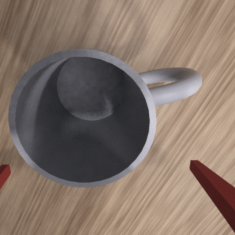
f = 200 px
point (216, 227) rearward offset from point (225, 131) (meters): 0.04
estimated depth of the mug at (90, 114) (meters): 0.18
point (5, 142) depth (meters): 0.19
